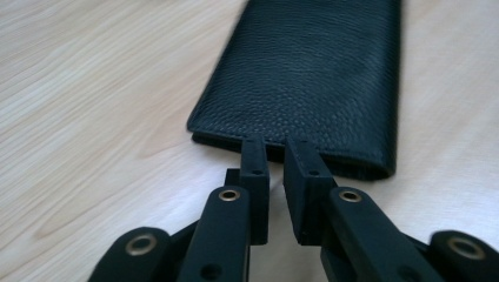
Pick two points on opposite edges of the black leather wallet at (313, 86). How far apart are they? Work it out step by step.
Real size ~ 9.9 cm
Opposite edges: (209, 83), (397, 90)
Apparent size = sqrt((397 - 209)**2 + (90 - 83)**2) = 188 px
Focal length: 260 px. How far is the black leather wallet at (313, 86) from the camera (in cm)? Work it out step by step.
Distance from the camera = focal length * real size / apparent size = 260 * 9.9 / 188 = 13.7 cm
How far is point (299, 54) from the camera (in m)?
0.15
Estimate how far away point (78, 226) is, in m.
0.12
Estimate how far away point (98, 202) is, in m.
0.13
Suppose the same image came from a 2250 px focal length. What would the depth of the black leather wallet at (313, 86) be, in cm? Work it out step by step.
Distance from the camera = focal length * real size / apparent size = 2250 * 9.9 / 188 = 118.5 cm
